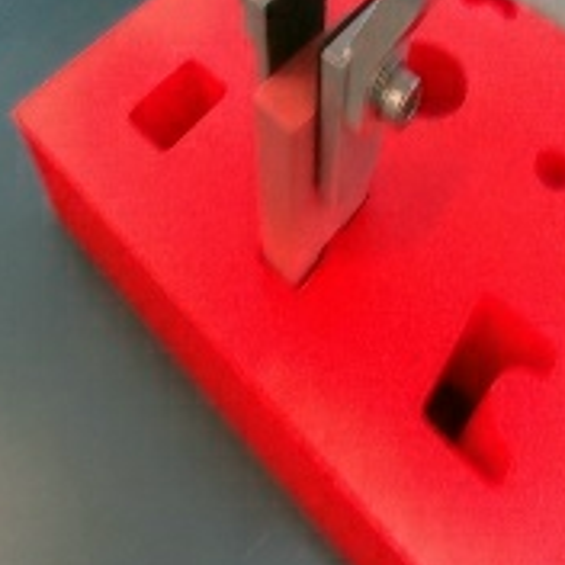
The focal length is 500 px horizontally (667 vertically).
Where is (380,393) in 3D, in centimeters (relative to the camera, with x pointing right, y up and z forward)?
(2.8, -2.4, 14.6)

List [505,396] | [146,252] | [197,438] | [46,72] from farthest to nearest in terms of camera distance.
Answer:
[46,72] > [197,438] > [146,252] > [505,396]

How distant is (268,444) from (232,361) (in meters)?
0.031

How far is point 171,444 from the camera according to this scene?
0.190 m

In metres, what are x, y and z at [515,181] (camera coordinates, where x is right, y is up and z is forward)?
(0.085, 0.028, 0.180)

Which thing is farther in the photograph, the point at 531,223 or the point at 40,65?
the point at 40,65

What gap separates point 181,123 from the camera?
0.216 m

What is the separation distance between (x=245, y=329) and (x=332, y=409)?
3.2cm

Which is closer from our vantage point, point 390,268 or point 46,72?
point 390,268

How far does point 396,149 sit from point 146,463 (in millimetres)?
127

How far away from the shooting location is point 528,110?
0.195 metres

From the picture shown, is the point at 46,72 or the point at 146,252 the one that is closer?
the point at 146,252

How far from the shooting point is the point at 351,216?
170 mm

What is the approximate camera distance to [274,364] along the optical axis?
150 millimetres

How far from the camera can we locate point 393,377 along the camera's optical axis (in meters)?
0.148

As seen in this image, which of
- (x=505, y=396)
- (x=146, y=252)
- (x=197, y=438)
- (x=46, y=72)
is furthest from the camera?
(x=46, y=72)

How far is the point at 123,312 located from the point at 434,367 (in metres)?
0.129

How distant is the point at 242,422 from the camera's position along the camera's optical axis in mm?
180

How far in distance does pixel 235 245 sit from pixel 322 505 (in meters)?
0.068

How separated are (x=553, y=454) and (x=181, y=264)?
0.118m

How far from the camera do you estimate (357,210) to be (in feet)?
0.563

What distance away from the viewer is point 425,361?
0.150 metres

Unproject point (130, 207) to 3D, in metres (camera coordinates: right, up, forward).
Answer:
(-0.053, 0.020, 0.174)
